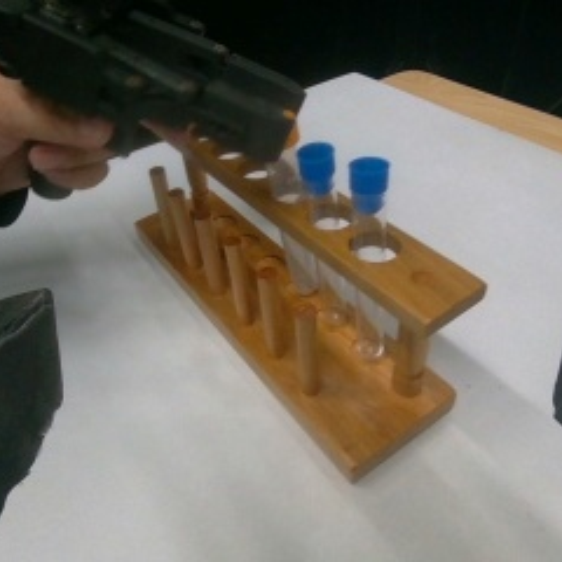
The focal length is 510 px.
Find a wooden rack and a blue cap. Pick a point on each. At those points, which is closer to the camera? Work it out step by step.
Wooden rack: at (364, 403), depth ≈ 24.6 cm
Blue cap: at (366, 169), depth ≈ 20.1 cm
Comparison: 20.1 < 24.6
Closer to the camera: blue cap
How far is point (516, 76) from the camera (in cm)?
138.1
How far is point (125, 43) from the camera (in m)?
0.240
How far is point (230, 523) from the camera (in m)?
0.223
